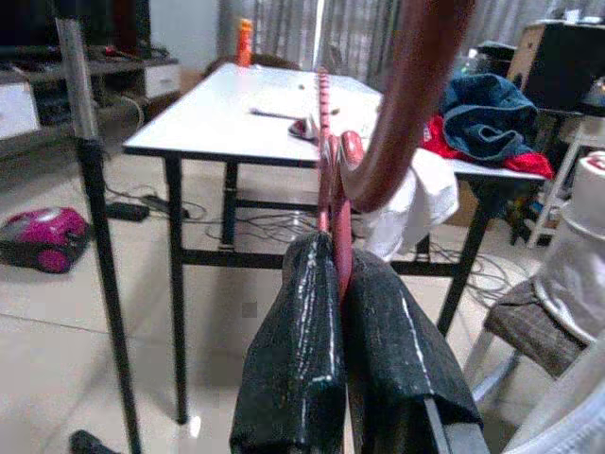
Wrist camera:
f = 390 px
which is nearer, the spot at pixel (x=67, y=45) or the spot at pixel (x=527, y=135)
Pretty sure it's the spot at pixel (x=67, y=45).
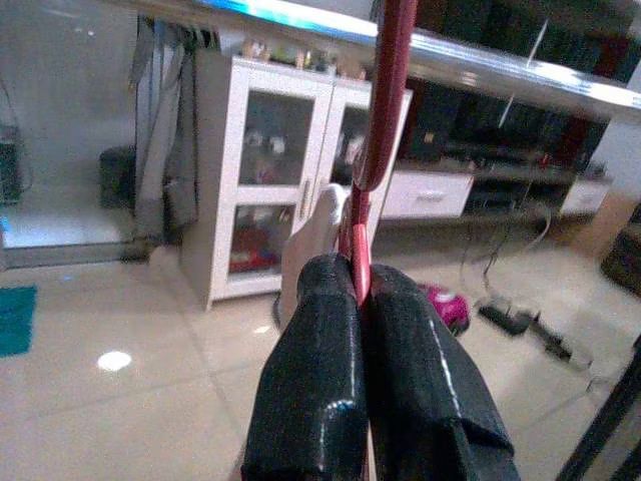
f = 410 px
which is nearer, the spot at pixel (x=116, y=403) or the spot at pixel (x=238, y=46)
Pretty sure it's the spot at pixel (x=116, y=403).
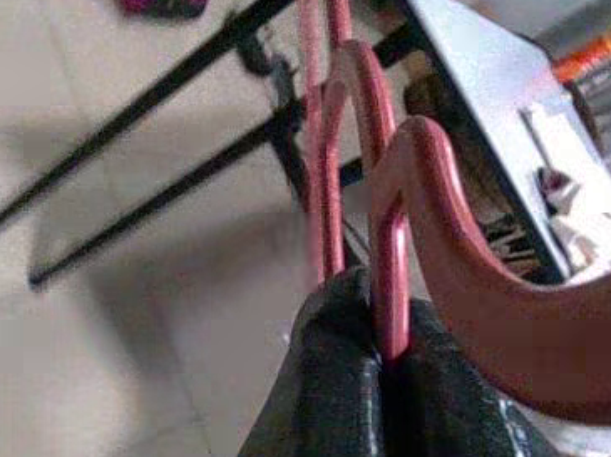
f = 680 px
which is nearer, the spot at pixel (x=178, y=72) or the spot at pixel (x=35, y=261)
Pretty sure it's the spot at pixel (x=178, y=72).
